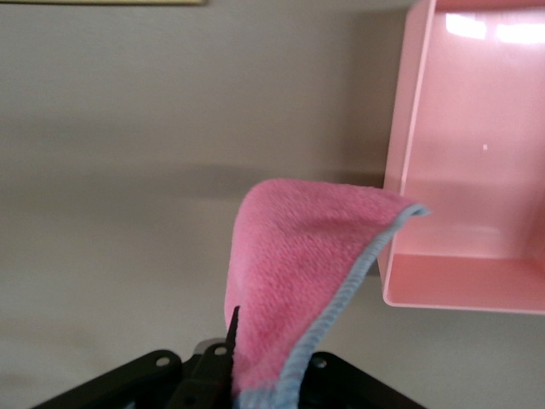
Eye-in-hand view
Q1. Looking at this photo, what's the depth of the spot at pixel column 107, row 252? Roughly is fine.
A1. Approximately 50 cm.

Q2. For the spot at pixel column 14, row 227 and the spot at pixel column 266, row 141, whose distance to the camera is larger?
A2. The spot at pixel column 14, row 227 lies farther out.

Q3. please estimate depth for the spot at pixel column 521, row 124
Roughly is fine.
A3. 38 cm, roughly.

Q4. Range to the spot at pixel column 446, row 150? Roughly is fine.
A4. That's 40 cm.

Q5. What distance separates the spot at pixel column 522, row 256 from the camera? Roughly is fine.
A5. The depth is 44 cm.

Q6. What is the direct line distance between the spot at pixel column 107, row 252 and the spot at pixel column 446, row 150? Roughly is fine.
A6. I'd say 49 cm.

